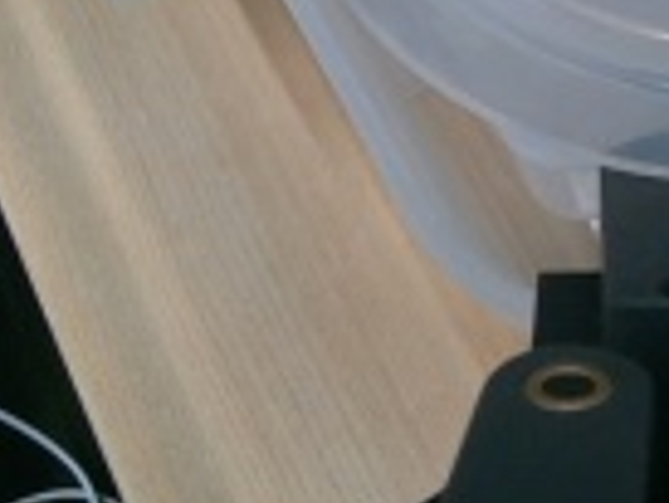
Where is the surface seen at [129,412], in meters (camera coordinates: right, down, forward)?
(-0.044, 0.036, 0.263)

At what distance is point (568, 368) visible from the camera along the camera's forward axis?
0.238ft

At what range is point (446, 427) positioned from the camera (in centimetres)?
24.0

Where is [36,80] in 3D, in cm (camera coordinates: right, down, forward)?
(-7.3, -4.4, 29.4)

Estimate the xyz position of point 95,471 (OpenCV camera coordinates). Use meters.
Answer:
(-0.061, 0.058, 0.317)

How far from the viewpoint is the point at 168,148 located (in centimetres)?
27.7

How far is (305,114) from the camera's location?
0.880 ft

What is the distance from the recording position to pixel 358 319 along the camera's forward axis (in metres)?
0.25

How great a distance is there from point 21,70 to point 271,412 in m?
0.11

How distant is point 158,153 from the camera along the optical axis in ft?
0.91

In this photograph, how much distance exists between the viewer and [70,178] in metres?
0.28

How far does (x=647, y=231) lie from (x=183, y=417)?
0.19 metres

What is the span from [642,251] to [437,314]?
163 millimetres

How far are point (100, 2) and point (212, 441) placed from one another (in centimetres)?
11.9

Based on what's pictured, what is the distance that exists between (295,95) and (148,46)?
0.04 meters

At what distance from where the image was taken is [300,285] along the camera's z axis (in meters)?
0.26

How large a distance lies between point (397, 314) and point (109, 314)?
6.9cm

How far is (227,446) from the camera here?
25.4 centimetres
